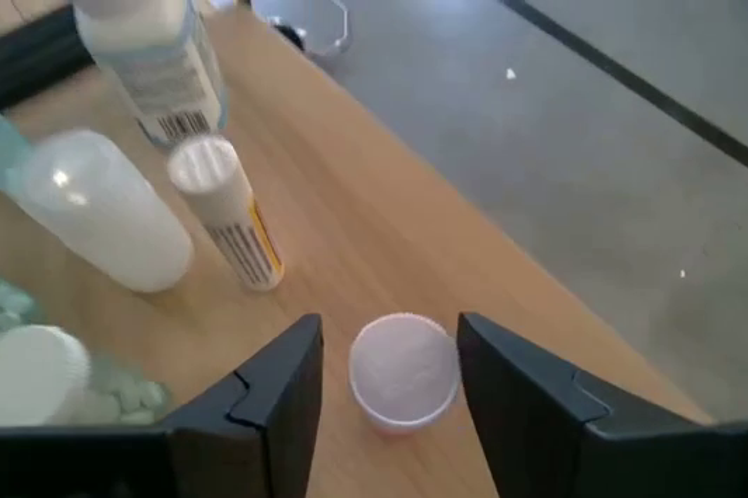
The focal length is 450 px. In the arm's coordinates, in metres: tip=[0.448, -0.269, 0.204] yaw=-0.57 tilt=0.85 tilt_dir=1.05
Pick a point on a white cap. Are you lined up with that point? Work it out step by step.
White cap: at (403, 368)
Spot straight below the gripper: (398, 330)
Error right in the picture ≈ 0.001 m
Error up in the picture ≈ -0.009 m
Picture right, in the arm's axes = (cos(yaw), sin(yaw)) = (cos(-0.57), sin(-0.57)) = (0.842, -0.540)
Picture up, in the arm's axes = (-sin(yaw), cos(yaw)) = (0.540, 0.842)
Move = error right · picture right + error up · picture up = 0.001 · (0.842, -0.540) + (-0.009) · (0.540, 0.842) = (-0.004, -0.008) m
Target = tip + move = (0.448, -0.269) + (-0.004, -0.008) = (0.444, -0.277) m
Length of the move = √((-0.004)² + (-0.008)²) = 0.009 m
Lined up (within 0.02 m)? 0.009 < 0.02, so yes
